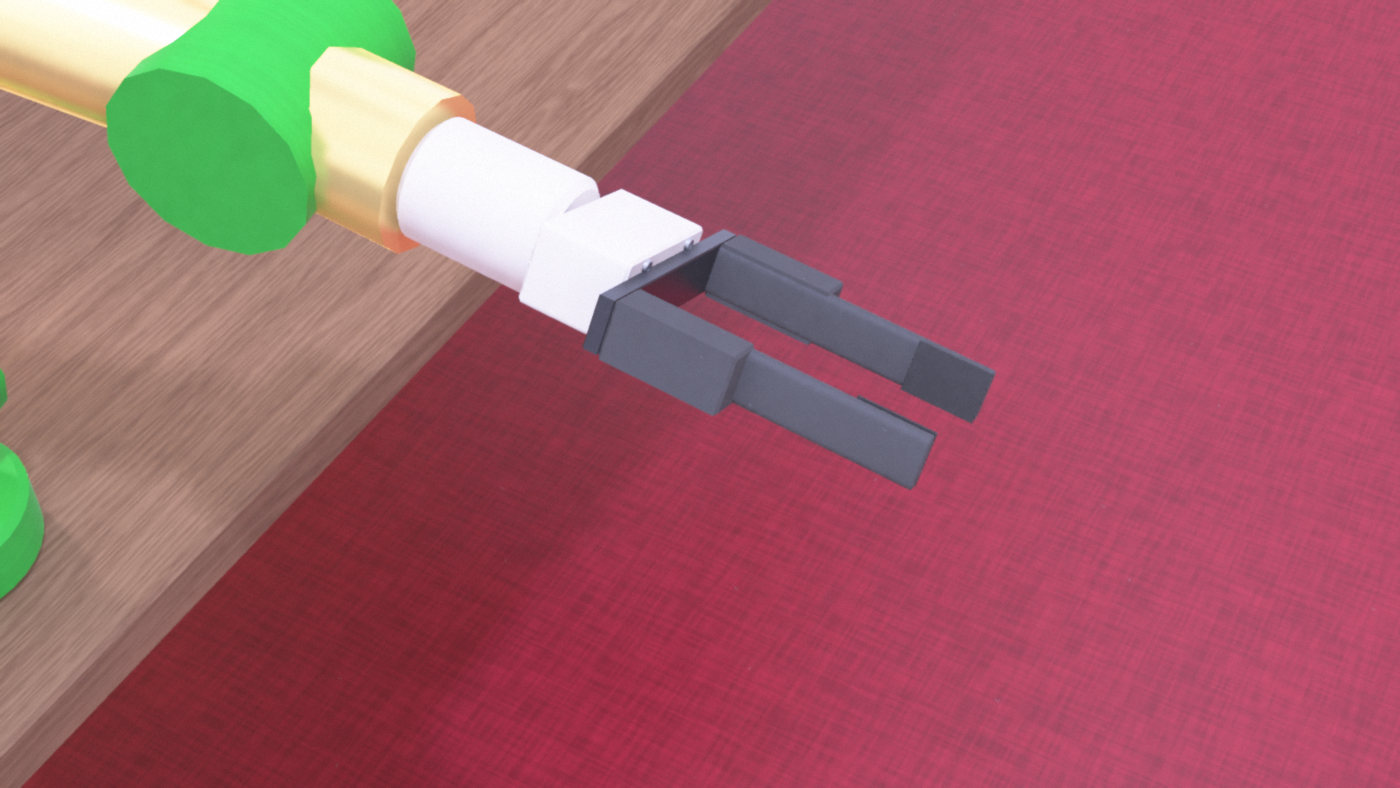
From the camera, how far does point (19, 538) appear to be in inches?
33.60

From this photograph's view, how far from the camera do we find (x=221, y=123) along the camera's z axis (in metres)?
0.617

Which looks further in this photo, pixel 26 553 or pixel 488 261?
pixel 26 553

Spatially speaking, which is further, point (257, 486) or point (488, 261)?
point (257, 486)

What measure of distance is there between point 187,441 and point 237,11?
1.148ft

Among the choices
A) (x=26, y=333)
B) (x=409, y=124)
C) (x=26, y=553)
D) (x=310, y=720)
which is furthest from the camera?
(x=310, y=720)

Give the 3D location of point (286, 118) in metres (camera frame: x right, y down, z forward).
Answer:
(-0.137, -0.091, 0.615)

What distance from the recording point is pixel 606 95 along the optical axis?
3.723 feet

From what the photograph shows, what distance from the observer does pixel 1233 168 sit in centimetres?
216.6

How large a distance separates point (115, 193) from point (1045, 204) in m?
1.286

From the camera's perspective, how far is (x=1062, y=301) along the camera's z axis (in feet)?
6.578

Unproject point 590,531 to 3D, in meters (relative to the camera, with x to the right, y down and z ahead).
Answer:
(-0.105, 0.132, 1.778)

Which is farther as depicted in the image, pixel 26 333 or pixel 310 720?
pixel 310 720

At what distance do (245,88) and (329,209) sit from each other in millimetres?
51

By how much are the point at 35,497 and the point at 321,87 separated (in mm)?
350

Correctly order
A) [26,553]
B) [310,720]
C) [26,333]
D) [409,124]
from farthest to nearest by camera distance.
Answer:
[310,720]
[26,333]
[26,553]
[409,124]

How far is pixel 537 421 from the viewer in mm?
1884

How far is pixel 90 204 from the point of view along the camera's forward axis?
1.064 meters

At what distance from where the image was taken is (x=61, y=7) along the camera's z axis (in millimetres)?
620

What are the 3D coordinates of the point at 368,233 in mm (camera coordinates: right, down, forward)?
(-114, -55, 635)

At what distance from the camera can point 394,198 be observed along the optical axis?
62.8cm

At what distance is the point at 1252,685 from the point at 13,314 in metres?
1.116

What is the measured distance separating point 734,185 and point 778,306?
60.02 inches
